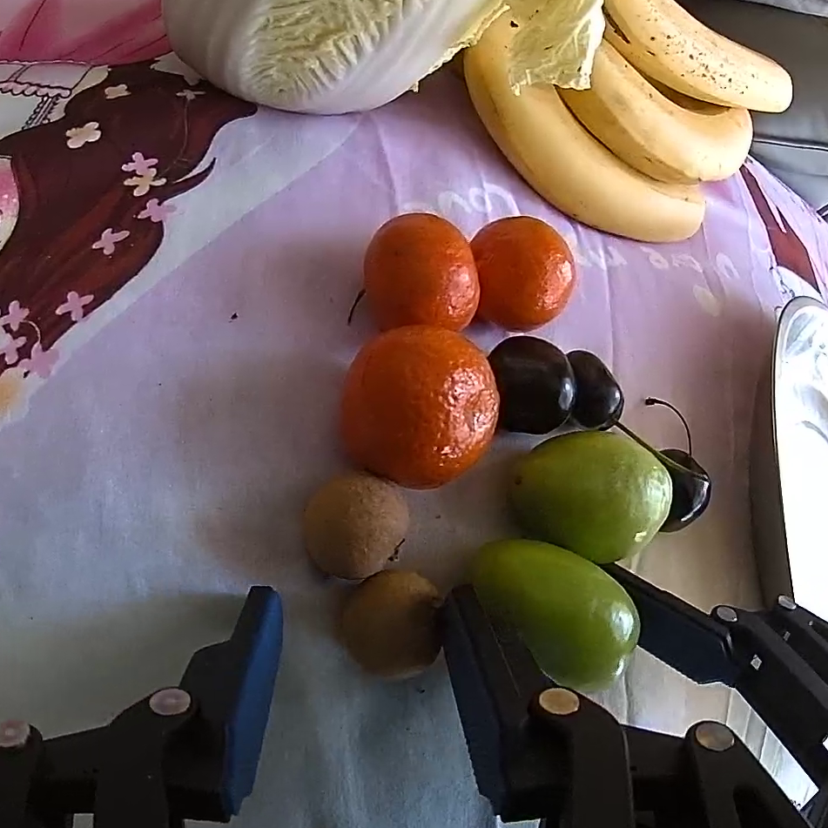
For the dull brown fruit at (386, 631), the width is 2.3 cm.
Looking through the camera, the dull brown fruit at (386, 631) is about 11.7 cm away.
